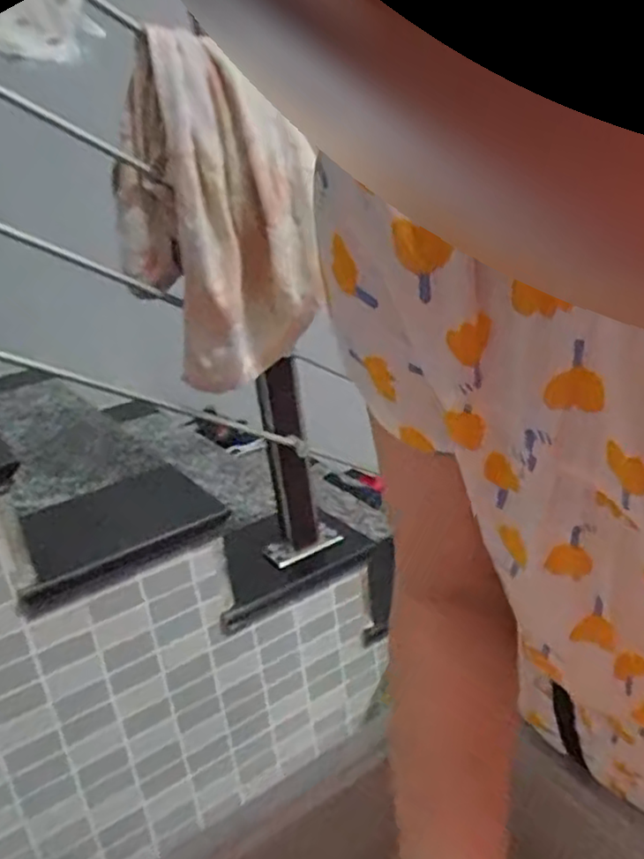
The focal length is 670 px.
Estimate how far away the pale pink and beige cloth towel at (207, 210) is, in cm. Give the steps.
Endpoints: (202, 36), (220, 394)
Real size ~ 41.6 cm
Apparent size = sqrt((220 - 202)**2 + (394 - 36)**2) = 358 px
Distance from the camera = focal length * real size / apparent size = 670 * 41.6 / 358 = 77.9 cm
